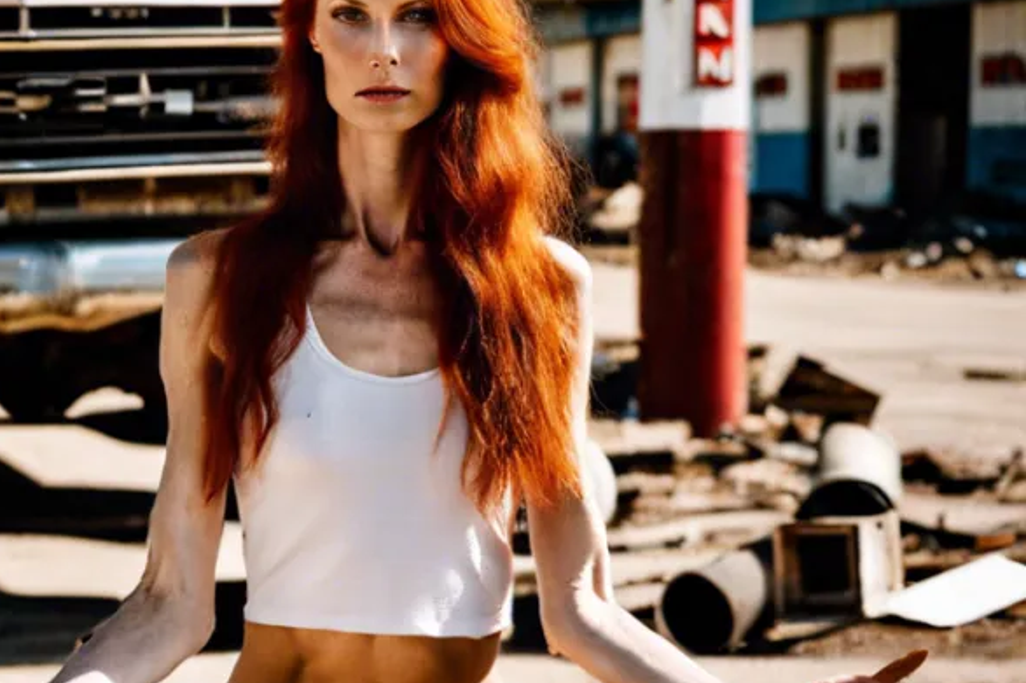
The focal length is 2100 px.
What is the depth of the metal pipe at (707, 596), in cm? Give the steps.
Edge pixels: (719, 553), (719, 655)
Physical size ≈ 26.2 cm
Apparent size = 655 − 553 = 102 px
Distance = focal length × physical size ÷ apparent size = 2100 × 26.2 ÷ 102 = 539.4 cm
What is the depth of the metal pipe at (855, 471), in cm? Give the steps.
Edge pixels: (802, 499), (901, 498)
Physical size ≈ 29.2 cm
Apparent size = √((901 − 802)² + (499 − 498)²) = 99 px
Distance = focal length × physical size ÷ apparent size = 2100 × 29.2 ÷ 99 = 619.4 cm
